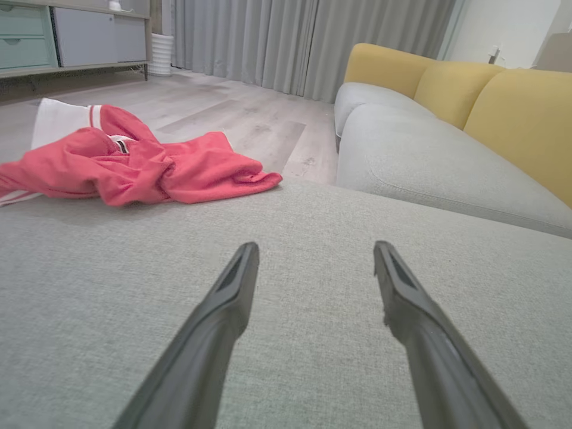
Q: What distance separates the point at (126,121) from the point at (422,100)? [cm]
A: That's roughly 237.1 centimeters.
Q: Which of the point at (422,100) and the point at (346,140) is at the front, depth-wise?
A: The point at (346,140) is the nearer one.
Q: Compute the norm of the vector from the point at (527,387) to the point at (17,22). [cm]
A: It's about 230.8 centimeters.
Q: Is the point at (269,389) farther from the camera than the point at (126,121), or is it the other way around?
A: The point at (126,121) is the more distant one.
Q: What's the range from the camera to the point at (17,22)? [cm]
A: I'd say 153.7 centimeters.
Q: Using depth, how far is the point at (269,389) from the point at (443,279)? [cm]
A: About 18.7 centimeters.
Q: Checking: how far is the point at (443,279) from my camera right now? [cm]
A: Its depth is about 25.7 centimeters.
